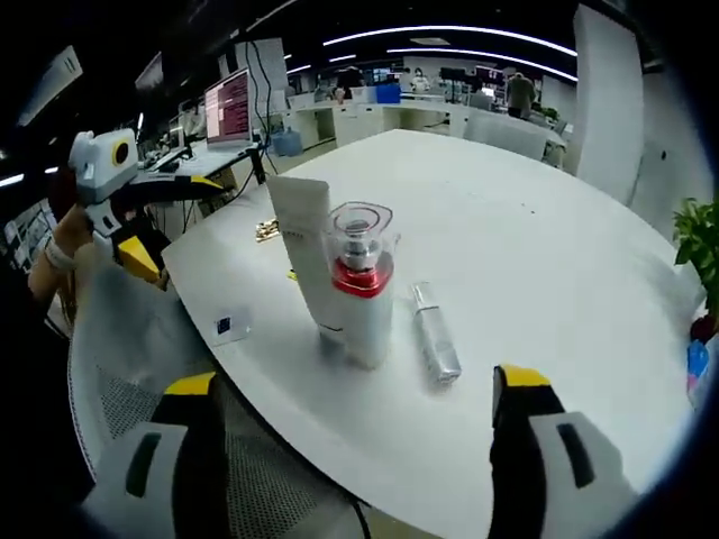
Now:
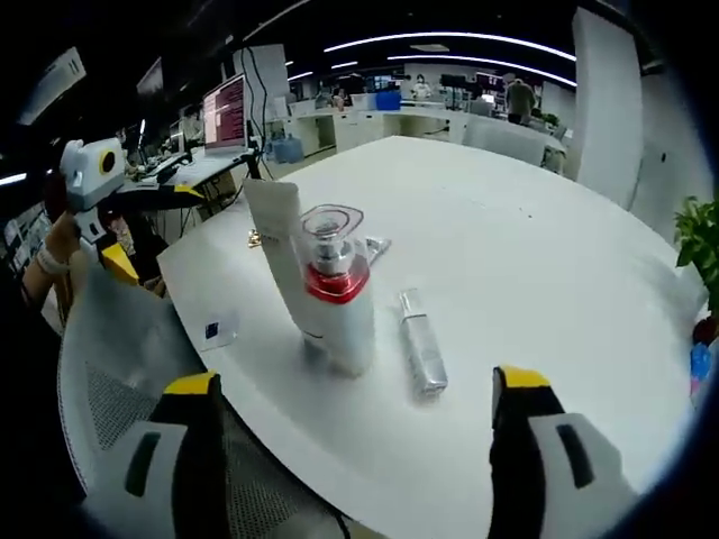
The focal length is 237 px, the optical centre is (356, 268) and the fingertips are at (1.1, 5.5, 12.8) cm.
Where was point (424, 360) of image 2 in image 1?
[438, 351]
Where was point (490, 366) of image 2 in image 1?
[492, 365]
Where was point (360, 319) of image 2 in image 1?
[380, 312]
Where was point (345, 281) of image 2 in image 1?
[371, 276]
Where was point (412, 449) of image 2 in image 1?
[428, 437]
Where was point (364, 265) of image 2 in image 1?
[389, 261]
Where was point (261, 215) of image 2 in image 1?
[283, 210]
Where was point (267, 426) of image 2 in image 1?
[284, 417]
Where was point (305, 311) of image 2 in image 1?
[327, 305]
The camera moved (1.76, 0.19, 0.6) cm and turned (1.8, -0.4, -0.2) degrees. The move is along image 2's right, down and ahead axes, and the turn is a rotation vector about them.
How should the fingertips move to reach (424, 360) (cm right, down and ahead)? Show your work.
Match in image 1: (438, 351)
Lens distortion: too large to triangulate
Estimated depth: about 19.7 cm
Right of the camera: about 6.1 cm
Down from the camera: about 8.3 cm
From the fingertips = (right, down, depth) - fingertips = (6.1, 8.3, 19.7) - (1.1, 5.5, 12.8) = (5.0, 2.8, 6.9) cm
Would closing now pinch that exact spot? no
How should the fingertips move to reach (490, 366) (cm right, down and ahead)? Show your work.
Match in image 1: (492, 365)
Lens distortion: too large to triangulate
Estimated depth: about 20.6 cm
Right of the camera: about 14.1 cm
Down from the camera: about 10.4 cm
From the fingertips = (right, down, depth) - fingertips = (14.1, 10.4, 20.6) - (1.1, 5.5, 12.8) = (13.0, 4.9, 7.8) cm
Would closing now pinch that exact spot? no
